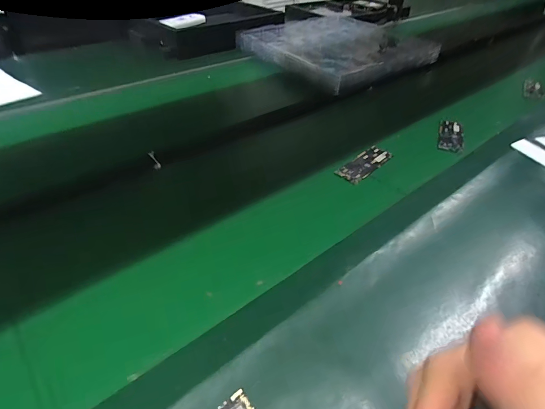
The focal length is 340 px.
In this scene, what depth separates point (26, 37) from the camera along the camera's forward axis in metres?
0.97

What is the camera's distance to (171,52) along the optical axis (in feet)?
3.07

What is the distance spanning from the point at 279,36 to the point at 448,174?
690mm

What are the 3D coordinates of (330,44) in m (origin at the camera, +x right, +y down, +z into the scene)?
(0.165, -0.458, 0.982)

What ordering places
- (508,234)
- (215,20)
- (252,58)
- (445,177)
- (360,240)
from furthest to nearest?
(215,20), (252,58), (445,177), (508,234), (360,240)

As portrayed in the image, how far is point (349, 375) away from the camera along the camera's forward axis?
316 millimetres

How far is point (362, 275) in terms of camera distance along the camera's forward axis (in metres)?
0.40

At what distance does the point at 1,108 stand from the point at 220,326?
0.69 m

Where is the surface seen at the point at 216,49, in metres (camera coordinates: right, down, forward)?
(-0.155, -0.430, 0.950)

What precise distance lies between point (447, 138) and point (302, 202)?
354 millimetres

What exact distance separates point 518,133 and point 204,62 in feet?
2.55

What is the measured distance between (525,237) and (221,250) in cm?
43.3

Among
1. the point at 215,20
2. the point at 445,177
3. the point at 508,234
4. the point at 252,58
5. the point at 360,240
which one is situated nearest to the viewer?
the point at 360,240

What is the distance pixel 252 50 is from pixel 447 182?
2.122ft

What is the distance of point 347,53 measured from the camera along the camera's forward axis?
92.1cm

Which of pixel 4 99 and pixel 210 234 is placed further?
pixel 4 99

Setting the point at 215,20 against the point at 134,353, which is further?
the point at 215,20

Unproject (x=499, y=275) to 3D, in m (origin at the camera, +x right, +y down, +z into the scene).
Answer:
(0.280, 0.088, 0.424)

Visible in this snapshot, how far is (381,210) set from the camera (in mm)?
482

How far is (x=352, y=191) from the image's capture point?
523 mm

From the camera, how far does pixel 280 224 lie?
510 mm

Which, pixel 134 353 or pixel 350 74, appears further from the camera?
pixel 350 74

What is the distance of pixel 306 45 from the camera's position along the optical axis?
3.179 ft
